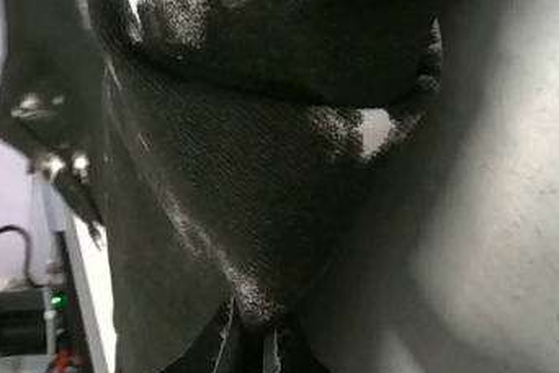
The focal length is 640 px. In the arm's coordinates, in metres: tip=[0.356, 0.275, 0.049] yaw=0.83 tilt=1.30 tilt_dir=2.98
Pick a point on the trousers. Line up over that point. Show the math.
Trousers: pixel (285, 40)
Spot straight below the gripper: (369, 313)
Offset right in the picture ≈ 0.035 m (measured in the arm's xy plane; from this camera angle, the point appears left of the landing spot)
Offset up in the picture ≈ 0.052 m
Picture right, in the arm's axes = (cos(yaw), sin(yaw)) = (cos(0.83), sin(0.83)) = (0.675, 0.738)
Picture up, in the arm's axes = (-sin(yaw), cos(yaw)) = (-0.738, 0.675)
Move = offset right × picture right + offset up × picture up = 0.035 × (0.675, 0.738) + 0.052 × (-0.738, 0.675) = (-0.015, 0.061) m
Target = tip + move = (0.356, 0.275) + (-0.015, 0.061) = (0.341, 0.336) m
Length of the move = √((-0.015)² + 0.061²) = 0.063 m
Lined up already (within 0.02 m)? 0.063 ≥ 0.02, so no
